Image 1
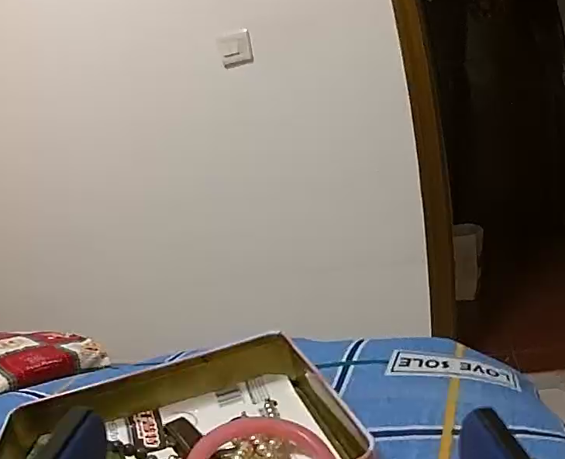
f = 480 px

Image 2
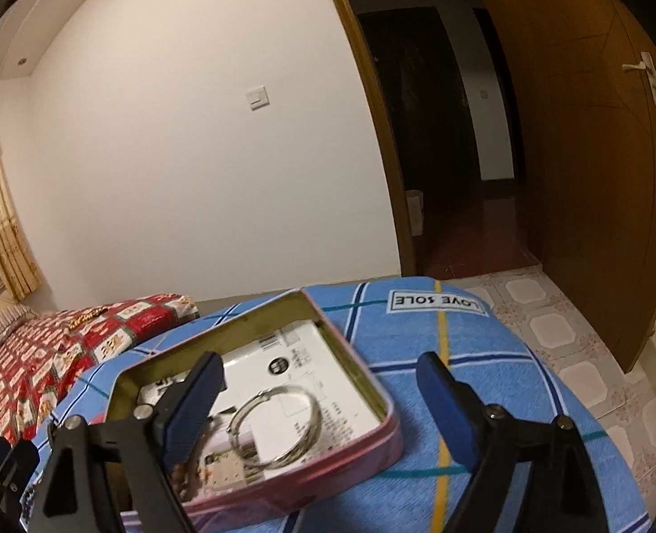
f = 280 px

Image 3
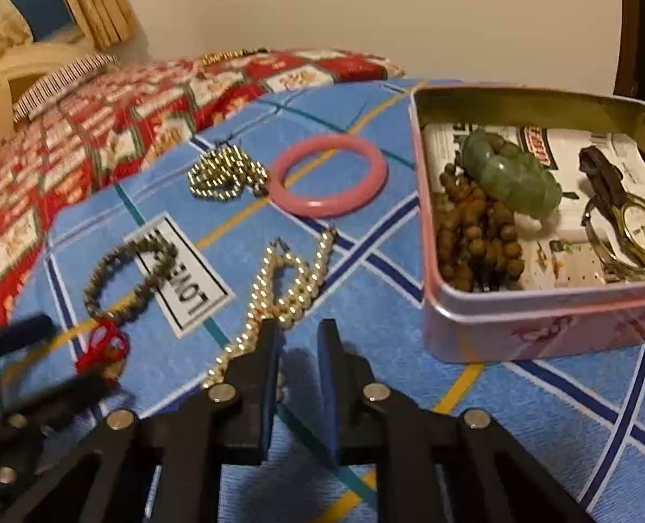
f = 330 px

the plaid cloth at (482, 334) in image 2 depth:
0.19 m
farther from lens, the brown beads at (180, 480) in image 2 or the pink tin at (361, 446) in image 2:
the brown beads
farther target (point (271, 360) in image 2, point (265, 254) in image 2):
point (265, 254) in image 2
